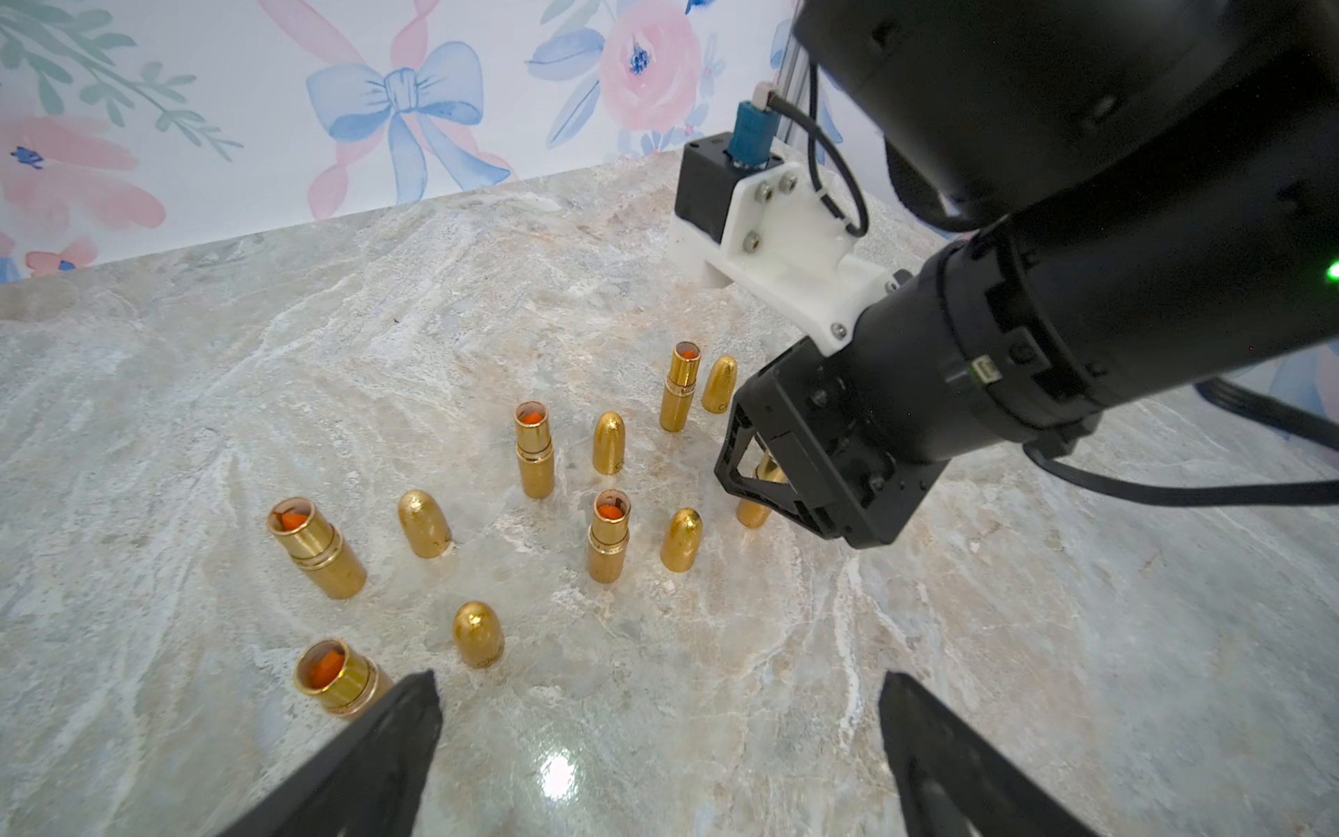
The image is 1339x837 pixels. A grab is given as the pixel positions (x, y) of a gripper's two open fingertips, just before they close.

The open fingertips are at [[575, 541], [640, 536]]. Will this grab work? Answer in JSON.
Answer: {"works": true}

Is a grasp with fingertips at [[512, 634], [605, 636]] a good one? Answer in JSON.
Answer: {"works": false, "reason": "misses"}

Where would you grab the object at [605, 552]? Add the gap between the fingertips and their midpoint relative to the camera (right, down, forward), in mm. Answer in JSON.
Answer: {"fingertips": [[568, 538], [648, 545]], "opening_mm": 39, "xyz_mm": [-25, 54, 230]}

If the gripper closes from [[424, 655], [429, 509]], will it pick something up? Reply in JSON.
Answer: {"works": false, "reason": "misses"}

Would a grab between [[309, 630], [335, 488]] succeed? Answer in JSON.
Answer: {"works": true}

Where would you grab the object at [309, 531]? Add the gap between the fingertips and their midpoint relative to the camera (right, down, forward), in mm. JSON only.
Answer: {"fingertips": [[273, 589], [365, 520]], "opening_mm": 40, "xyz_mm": [-149, 54, 207]}

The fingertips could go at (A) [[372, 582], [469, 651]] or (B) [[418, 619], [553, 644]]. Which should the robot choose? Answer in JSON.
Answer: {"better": "B", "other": "finger_hits_object"}

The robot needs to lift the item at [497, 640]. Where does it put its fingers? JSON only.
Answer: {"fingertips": [[439, 674], [524, 617]]}

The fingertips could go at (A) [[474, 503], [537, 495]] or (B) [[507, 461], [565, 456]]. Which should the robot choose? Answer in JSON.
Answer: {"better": "B", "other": "misses"}

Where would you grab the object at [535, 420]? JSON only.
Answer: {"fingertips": [[498, 458], [572, 448]]}

